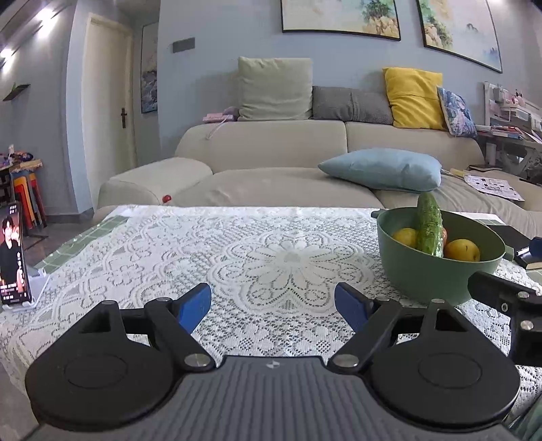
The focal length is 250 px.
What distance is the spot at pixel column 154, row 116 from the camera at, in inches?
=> About 96.3 inches
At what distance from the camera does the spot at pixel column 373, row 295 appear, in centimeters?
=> About 29.8 centimeters
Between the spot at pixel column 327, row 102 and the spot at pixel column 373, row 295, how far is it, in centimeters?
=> About 130.3 centimeters
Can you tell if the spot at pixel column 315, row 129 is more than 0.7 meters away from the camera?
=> Yes
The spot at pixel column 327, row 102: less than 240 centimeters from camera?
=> Yes
